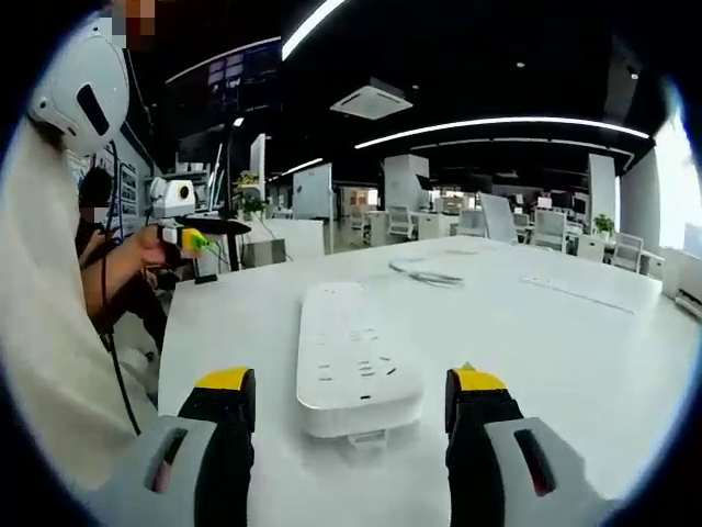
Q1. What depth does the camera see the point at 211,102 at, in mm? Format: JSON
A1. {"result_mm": 610}

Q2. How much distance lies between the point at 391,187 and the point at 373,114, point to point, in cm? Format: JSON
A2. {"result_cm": 278.2}

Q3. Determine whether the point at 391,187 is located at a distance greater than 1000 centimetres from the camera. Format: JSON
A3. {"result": false}

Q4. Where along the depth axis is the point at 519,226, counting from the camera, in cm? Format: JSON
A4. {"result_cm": 400.4}

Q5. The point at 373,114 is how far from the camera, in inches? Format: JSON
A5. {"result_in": 124.6}

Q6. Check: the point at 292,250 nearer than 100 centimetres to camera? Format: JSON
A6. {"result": false}

